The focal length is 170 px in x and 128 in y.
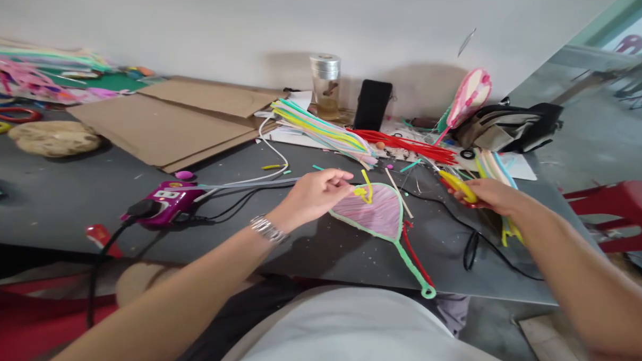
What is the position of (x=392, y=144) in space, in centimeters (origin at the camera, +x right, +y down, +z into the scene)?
(19.7, -13.0, 44.3)

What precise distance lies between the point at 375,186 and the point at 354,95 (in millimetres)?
387

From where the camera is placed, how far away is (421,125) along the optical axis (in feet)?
1.569

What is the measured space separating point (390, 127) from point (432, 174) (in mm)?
247

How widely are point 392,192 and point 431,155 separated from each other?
194 millimetres

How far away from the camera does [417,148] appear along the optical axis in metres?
0.424

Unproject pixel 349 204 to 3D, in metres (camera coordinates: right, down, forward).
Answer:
(0.060, 0.064, 0.346)

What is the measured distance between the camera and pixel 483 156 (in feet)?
1.250

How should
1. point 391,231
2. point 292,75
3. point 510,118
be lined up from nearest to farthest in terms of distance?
point 391,231 → point 510,118 → point 292,75

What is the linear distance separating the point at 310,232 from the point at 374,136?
0.352 metres

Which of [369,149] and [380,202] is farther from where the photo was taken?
[369,149]

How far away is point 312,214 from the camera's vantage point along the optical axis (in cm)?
22.7

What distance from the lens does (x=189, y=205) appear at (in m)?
0.369

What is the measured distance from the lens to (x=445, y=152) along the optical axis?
0.411 metres

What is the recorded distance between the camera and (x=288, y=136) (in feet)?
1.597

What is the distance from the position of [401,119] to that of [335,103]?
0.216 metres

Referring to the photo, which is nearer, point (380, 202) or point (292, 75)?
point (380, 202)

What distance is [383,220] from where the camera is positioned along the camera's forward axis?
1.038 ft

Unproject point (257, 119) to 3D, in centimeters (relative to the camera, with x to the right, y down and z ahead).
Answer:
(-16.2, -21.7, 51.9)

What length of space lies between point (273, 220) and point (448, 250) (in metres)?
0.315

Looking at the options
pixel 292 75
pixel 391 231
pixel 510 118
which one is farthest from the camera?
pixel 292 75

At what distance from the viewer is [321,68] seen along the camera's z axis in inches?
15.99

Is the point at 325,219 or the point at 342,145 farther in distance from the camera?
the point at 342,145
